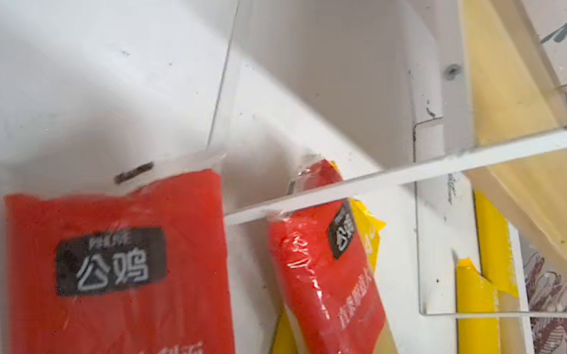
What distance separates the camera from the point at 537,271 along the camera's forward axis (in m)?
0.837

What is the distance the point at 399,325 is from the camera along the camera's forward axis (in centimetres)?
43.3

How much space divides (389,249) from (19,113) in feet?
1.087

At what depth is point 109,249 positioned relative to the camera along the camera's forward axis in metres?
0.188

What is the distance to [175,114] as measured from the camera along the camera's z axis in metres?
0.280

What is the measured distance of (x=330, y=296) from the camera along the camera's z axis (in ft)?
0.875

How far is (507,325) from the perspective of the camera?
1.940ft

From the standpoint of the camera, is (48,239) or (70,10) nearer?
(48,239)

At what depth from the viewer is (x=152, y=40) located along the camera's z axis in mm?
276

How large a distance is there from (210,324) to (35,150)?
109 millimetres

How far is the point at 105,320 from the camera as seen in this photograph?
18.5 cm

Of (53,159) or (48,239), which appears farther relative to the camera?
(53,159)

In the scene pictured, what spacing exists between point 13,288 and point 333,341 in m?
0.161

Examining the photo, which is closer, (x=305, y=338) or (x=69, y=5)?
(x=69, y=5)

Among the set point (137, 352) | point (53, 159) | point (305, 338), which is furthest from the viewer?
point (305, 338)

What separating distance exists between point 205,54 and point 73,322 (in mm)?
179

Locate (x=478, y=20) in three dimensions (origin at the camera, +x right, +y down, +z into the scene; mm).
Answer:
(100, -75, 232)

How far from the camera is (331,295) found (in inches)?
10.50

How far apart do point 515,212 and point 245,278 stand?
16.0 centimetres

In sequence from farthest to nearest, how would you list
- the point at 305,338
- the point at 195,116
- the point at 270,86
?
1. the point at 270,86
2. the point at 195,116
3. the point at 305,338

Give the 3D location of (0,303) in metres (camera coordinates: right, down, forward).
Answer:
(-0.111, 0.045, 0.196)

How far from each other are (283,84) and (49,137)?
0.624 ft

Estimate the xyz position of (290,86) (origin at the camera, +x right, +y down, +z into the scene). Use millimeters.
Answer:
(6, -70, 376)
